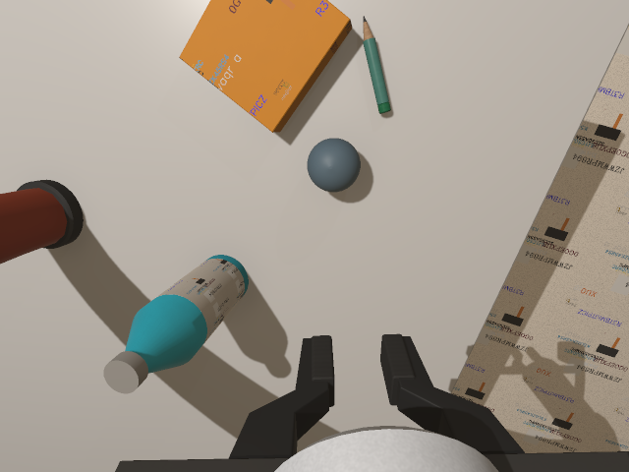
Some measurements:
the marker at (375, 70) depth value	38.2 cm.
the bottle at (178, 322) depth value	33.6 cm.
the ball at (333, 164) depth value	37.1 cm.
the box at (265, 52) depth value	37.5 cm.
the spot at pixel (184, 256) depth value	49.0 cm.
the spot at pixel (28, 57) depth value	45.2 cm.
